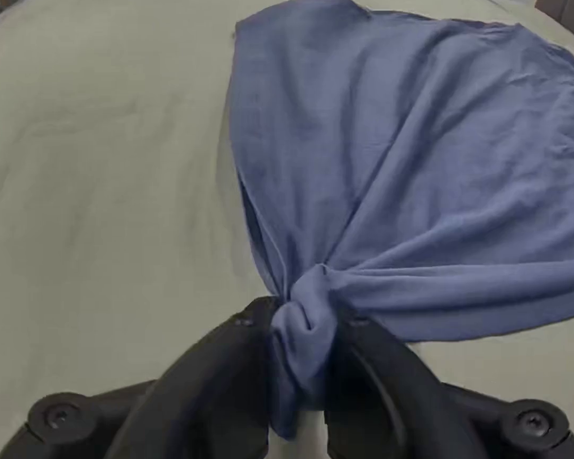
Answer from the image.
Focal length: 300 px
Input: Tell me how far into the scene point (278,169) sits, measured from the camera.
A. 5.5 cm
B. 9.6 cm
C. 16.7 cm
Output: C
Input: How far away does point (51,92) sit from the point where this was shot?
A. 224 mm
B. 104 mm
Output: A
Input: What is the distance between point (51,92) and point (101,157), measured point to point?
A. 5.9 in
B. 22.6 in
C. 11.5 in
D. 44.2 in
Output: A
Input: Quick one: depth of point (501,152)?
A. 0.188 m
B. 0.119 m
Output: A
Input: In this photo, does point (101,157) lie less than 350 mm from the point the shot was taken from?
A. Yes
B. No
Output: A
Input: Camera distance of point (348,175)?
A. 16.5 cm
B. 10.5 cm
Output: A
